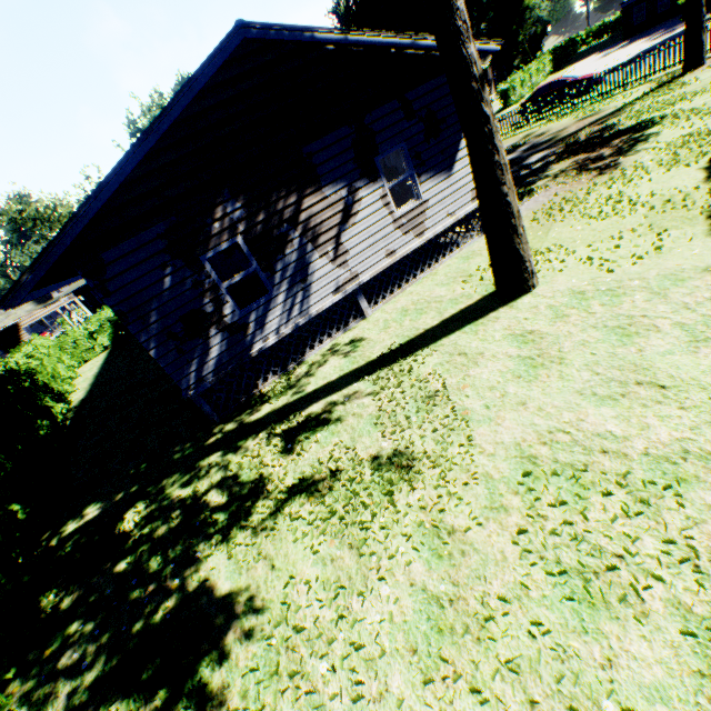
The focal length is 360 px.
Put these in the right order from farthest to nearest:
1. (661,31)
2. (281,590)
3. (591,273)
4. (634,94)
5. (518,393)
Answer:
1. (661,31)
2. (634,94)
3. (591,273)
4. (518,393)
5. (281,590)

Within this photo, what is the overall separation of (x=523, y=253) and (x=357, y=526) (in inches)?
238

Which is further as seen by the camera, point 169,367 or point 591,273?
point 169,367

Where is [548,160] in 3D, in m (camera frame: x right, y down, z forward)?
(8.19, -8.28, 15.10)

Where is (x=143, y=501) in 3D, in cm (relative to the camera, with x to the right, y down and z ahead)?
(-456, 314, 765)

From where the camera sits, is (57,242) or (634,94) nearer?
(57,242)

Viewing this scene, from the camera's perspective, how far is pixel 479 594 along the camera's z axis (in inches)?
142

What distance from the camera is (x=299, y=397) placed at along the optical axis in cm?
832

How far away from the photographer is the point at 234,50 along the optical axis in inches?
283

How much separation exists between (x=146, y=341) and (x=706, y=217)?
11835 millimetres

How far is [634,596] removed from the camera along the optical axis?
3.09 meters

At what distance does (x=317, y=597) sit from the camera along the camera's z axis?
4.31 meters

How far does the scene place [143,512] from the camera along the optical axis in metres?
7.32

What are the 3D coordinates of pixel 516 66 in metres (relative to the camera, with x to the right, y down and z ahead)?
(22.44, -40.45, 49.69)

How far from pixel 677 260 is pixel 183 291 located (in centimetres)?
972

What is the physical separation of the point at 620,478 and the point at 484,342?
11.2 feet

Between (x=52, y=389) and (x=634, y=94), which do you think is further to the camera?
(x=634, y=94)

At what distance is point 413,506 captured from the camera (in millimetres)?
4727

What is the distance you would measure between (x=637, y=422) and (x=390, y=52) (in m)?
9.52

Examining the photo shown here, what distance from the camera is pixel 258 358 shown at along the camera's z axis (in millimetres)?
9180

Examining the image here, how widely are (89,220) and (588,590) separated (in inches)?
352

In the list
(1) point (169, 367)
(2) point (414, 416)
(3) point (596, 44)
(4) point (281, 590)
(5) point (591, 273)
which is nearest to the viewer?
(4) point (281, 590)

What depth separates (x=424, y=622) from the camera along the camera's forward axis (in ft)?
11.8
